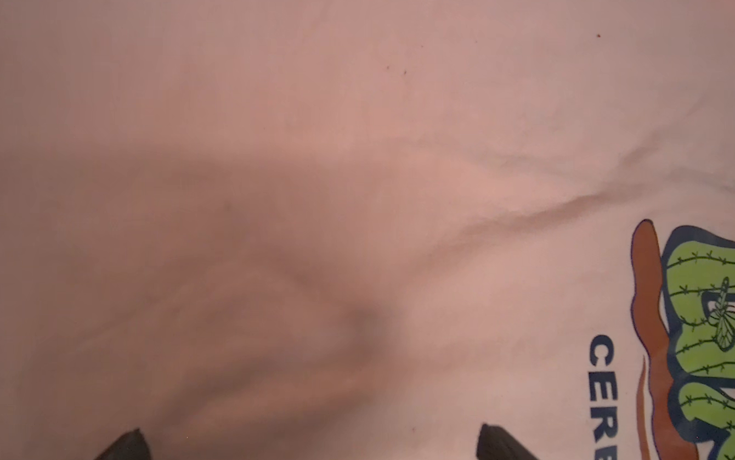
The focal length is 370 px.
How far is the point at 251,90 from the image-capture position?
11.5cm

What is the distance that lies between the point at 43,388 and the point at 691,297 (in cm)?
26.1

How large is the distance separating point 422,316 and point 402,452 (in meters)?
0.04

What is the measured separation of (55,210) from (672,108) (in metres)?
0.27

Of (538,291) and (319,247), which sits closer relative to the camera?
(319,247)

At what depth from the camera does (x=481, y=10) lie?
0.16m

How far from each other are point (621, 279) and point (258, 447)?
16.4 centimetres

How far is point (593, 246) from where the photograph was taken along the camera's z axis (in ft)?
0.57

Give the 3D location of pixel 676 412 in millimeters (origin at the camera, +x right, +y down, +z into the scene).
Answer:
(134, 76, 184)

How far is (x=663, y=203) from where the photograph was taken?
0.655 feet

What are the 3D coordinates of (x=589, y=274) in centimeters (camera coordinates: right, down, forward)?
(9.1, 1.8, 17.1)

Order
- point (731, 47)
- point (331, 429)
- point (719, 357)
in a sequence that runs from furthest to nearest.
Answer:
point (731, 47)
point (719, 357)
point (331, 429)

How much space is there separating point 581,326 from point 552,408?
0.03m

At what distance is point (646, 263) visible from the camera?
0.19 m

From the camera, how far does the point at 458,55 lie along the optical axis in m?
0.15

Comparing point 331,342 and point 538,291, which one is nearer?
point 331,342

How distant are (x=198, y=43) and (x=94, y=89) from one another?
0.03 metres

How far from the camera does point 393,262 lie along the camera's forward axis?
130mm

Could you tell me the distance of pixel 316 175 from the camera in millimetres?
121

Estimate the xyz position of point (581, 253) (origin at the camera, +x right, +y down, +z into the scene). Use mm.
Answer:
(87, 10, 170)

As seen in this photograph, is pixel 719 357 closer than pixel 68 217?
No

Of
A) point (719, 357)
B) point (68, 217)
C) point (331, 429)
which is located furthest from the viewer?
point (719, 357)

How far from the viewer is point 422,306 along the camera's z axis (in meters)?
0.13
